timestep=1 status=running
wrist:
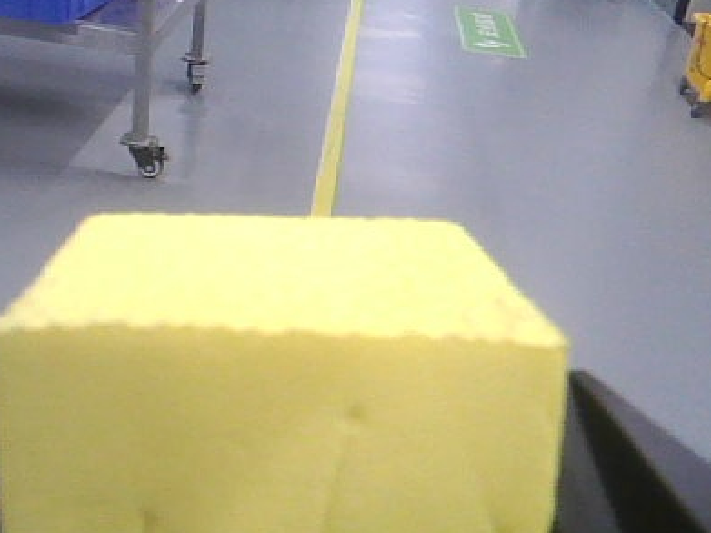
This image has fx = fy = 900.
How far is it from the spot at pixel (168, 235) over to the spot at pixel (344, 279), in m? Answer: 0.02m
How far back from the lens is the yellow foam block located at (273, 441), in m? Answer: 0.08m from the camera.
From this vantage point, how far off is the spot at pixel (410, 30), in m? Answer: About 3.78m.
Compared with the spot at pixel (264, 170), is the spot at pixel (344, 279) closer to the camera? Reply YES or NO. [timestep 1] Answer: YES
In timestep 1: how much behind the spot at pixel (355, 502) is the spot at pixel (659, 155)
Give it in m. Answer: 2.85m.
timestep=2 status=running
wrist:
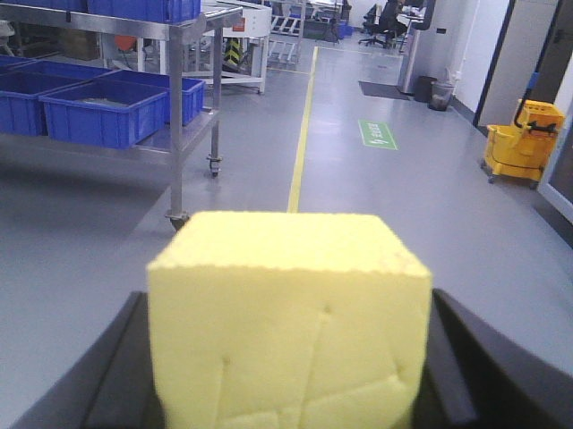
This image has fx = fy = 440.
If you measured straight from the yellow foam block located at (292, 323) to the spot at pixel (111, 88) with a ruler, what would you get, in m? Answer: ~2.25m
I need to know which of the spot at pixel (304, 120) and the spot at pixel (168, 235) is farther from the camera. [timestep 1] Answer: The spot at pixel (304, 120), it's more distant.
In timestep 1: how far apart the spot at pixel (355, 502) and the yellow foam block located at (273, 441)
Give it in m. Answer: About 0.01m, straight-line.
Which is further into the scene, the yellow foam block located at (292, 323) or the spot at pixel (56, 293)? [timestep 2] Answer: The spot at pixel (56, 293), by depth.
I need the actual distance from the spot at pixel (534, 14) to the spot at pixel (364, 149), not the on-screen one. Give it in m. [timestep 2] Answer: roughly 2.04m
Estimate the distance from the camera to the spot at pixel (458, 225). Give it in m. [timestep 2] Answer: Somewhere near 2.30m.
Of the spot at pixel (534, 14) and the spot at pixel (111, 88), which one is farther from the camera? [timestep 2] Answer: The more distant is the spot at pixel (534, 14).
